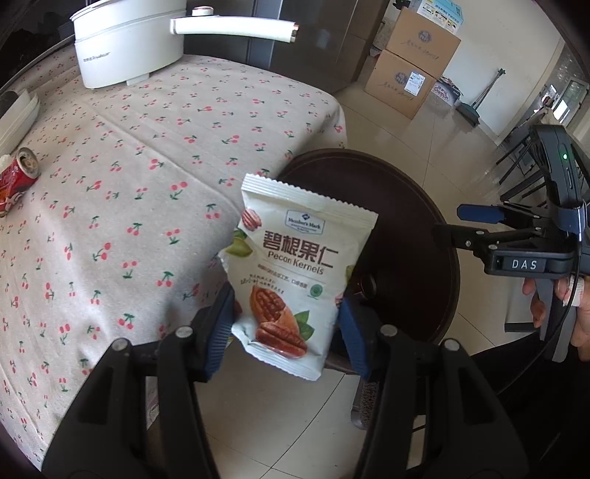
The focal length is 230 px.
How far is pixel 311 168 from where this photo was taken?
0.26 meters

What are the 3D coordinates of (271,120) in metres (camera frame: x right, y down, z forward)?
(-0.016, -0.124, 0.231)

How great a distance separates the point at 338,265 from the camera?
4.27 inches

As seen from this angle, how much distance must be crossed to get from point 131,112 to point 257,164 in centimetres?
20.0

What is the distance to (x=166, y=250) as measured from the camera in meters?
0.14

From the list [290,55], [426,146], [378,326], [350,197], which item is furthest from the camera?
[426,146]

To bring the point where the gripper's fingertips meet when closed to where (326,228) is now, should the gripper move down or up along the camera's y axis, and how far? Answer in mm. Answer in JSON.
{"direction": "up", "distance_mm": 36}

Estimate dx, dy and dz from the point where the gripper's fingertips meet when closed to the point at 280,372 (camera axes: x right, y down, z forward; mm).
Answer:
(-8, 241, 254)

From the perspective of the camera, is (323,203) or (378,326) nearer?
(378,326)

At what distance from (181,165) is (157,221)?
5.8 centimetres

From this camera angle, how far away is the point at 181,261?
136mm

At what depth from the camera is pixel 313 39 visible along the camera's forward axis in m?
0.45

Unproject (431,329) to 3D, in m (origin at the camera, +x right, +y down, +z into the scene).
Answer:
(0.161, 0.108, 0.195)

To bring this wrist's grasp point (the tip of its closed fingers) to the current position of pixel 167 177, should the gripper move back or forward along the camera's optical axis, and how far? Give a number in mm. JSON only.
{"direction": "forward", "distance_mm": 35}

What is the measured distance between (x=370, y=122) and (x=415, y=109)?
0.41 m

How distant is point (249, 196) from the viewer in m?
0.12

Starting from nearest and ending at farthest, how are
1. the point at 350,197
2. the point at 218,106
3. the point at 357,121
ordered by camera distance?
1. the point at 218,106
2. the point at 350,197
3. the point at 357,121

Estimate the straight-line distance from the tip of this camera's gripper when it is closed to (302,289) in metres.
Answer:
0.03

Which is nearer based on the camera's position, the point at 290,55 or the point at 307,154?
the point at 307,154

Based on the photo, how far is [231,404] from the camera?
33.2 centimetres

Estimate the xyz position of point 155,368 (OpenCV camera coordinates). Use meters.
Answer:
(-0.047, 0.050, 0.062)

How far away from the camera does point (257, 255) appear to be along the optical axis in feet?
0.39

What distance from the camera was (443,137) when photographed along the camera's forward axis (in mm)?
1050

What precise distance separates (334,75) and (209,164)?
82.4 cm

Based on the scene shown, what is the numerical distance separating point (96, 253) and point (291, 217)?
0.14 metres

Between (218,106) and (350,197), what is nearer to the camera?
(218,106)

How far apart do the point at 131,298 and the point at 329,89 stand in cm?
94.9
